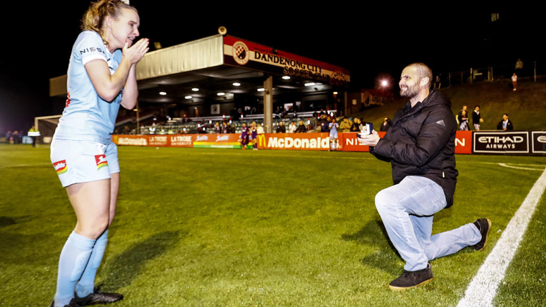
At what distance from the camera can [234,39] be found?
23583mm

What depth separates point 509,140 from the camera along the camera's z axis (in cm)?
1401

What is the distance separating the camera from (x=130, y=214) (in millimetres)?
4853

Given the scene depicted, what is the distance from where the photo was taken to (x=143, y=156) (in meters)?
16.1

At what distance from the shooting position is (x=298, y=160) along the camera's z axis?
12329mm

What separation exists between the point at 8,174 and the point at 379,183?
10.8 metres

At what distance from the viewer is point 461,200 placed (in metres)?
5.31

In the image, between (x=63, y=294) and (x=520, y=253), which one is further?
(x=520, y=253)

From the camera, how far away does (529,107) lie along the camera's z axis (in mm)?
27133

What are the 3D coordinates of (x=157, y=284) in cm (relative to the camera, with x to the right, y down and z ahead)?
(-94, 106, 251)

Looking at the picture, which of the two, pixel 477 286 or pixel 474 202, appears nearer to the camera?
pixel 477 286

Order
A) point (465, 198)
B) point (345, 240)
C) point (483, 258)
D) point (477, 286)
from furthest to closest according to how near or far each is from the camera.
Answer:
point (465, 198), point (345, 240), point (483, 258), point (477, 286)

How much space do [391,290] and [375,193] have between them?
3783 mm

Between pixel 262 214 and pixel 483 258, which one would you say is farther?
pixel 262 214

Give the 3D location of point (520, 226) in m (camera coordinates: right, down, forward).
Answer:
(3.04, 0.90, 3.80)

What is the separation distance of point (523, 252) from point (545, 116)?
29.7 m

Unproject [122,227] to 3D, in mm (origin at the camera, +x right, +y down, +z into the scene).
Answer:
(-2005, 991, 4118)

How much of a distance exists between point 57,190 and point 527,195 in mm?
9409

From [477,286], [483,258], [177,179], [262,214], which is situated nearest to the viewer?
[477,286]

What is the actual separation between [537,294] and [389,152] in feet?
4.70

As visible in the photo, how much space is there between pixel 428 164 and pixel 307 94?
38.4 metres

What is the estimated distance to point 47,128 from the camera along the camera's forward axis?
122ft

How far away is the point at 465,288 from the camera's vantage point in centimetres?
234
